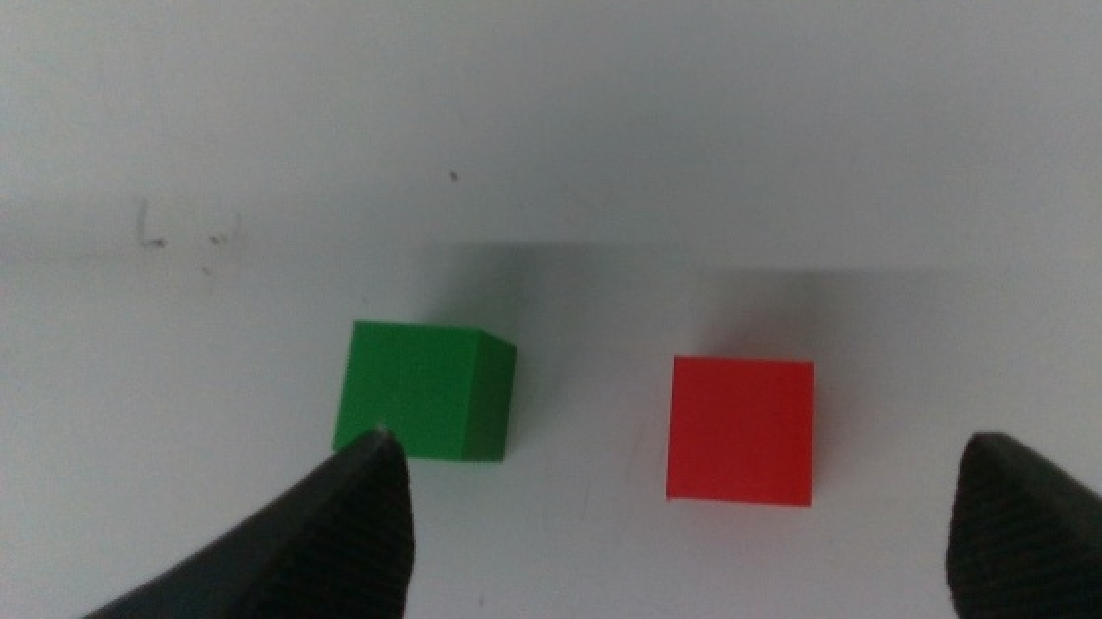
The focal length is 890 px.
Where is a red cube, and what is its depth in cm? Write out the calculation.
Pixel: (742, 405)
Edge pixels: (671, 428), (811, 434)
Size in the image = √((811 − 671)² + (434 − 428)²) = 140 px
Actual size ≈ 4.6 cm
Depth = focal length × actual size ÷ size in the image = 890 × 4.6 ÷ 140 = 29.2 cm
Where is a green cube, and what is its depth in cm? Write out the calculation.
Pixel: (426, 385)
Edge pixels: (418, 455), (432, 326)
Size in the image = √((432 − 418)² + (455 − 326)²) = 130 px
Actual size ≈ 4.5 cm
Depth = focal length × actual size ÷ size in the image = 890 × 4.5 ÷ 130 = 30.8 cm
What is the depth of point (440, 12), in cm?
42.9
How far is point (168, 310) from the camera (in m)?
0.410
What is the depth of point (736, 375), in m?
0.299
